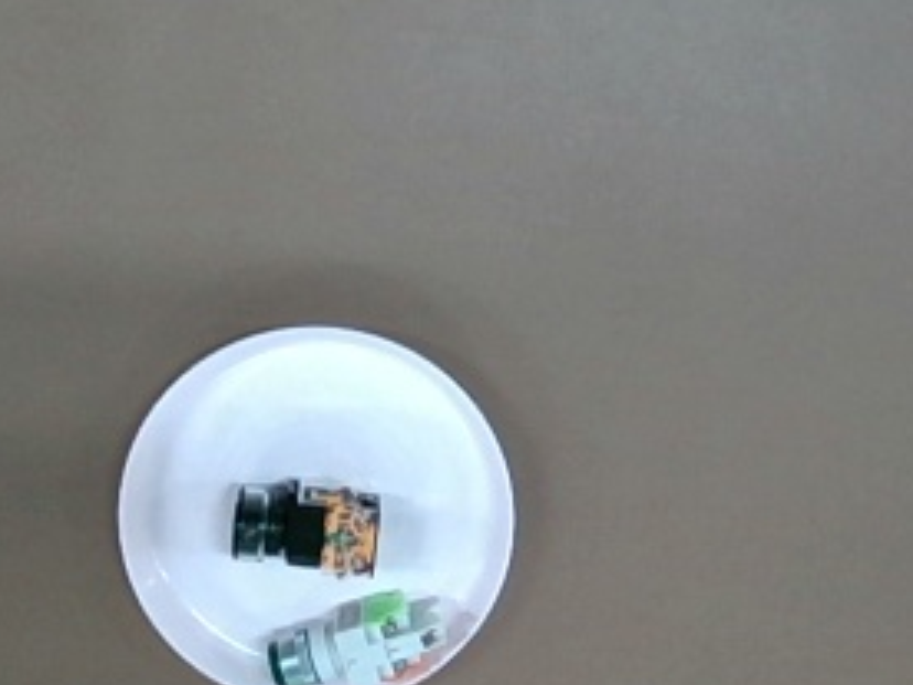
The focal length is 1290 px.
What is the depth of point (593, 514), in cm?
61.6
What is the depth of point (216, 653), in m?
0.609
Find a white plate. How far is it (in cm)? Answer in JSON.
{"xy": [292, 405], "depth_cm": 60.3}
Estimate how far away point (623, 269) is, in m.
0.600
